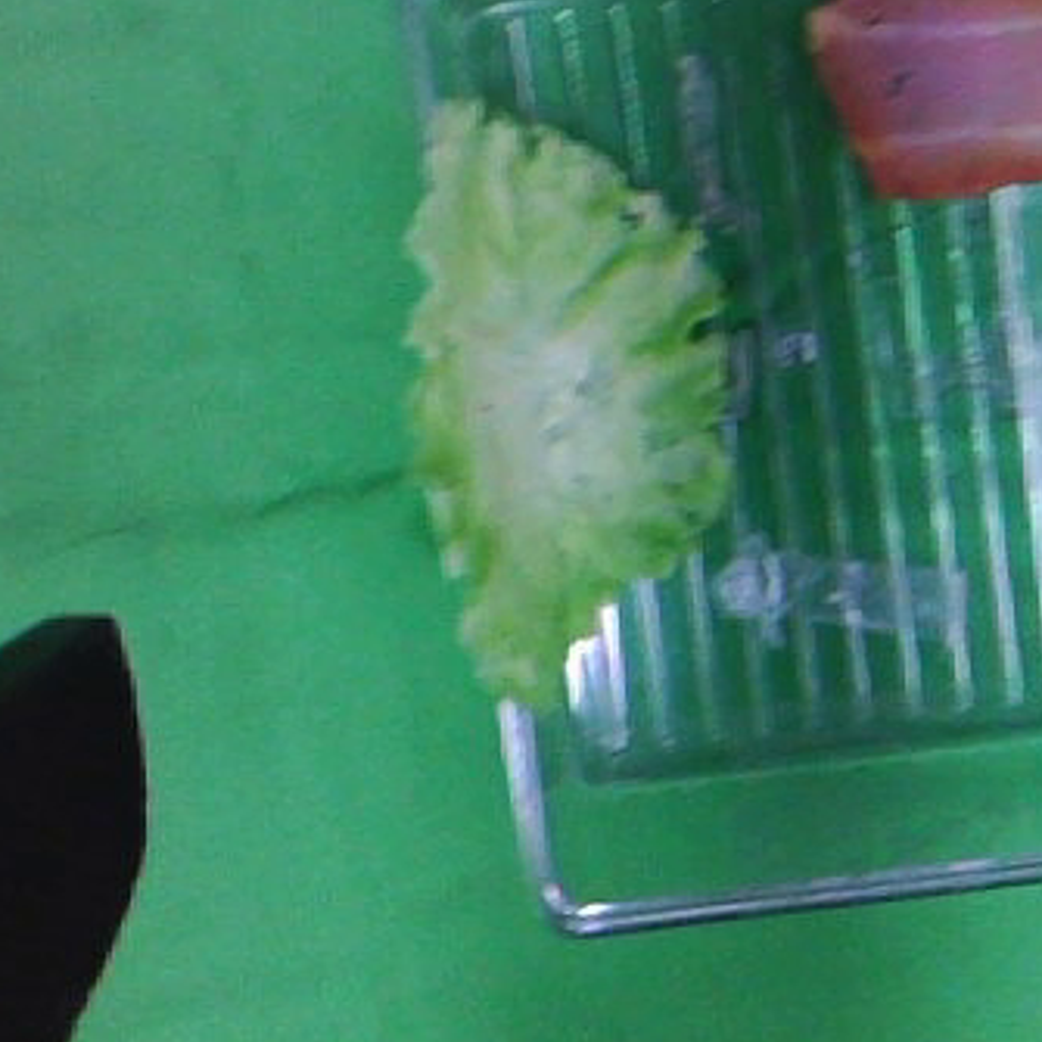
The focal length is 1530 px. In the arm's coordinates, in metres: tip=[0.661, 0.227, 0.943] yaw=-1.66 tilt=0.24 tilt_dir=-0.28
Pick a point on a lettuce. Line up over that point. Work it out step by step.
Lettuce: pixel (570, 387)
Where the gripper would land: (640, 338)
Offset right in the image ≈ -0.014 m
Offset up in the image ≈ -0.009 m
Image right, in the arm's axes = (cos(yaw), sin(yaw)) = (cos(-1.66), sin(-1.66)) = (-0.089, -0.996)
Image up, in the arm's axes = (-sin(yaw), cos(yaw)) = (0.996, -0.089)
Move = offset right * image right + offset up * image up = -0.014 * (-0.089, -0.996) + (-0.009) * (0.996, -0.089) = (-0.008, 0.015) m
New position = tip + move = (0.661, 0.227) + (-0.008, 0.015) = (0.653, 0.242) m
Length of the move = sqrt((-0.008)^2 + 0.015^2) = 0.017 m
Lined up before moving (within 0.02 m)? 0.017 < 0.02, so yes
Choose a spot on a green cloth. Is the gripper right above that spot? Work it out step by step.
Green cloth: pixel (66, 138)
Where the gripper would land: (640, 338)
Offset right in the image ≈ -0.119 m
Offset up in the image ≈ 0.040 m
Image right, in the arm's axes = (cos(yaw), sin(yaw)) = (cos(-1.66), sin(-1.66)) = (-0.089, -0.996)
Image up, in the arm's axes = (-sin(yaw), cos(yaw)) = (0.996, -0.089)
Move = offset right * image right + offset up * image up = -0.119 * (-0.089, -0.996) + 0.040 * (0.996, -0.089) = (0.050, 0.115) m
New position = tip + move = (0.661, 0.227) + (0.050, 0.115) = (0.711, 0.342) m
Length of the move = sqrt(0.050^2 + 0.115^2) = 0.125 m
Lined up (within 0.02 m)? 0.125 >= 0.02, so no
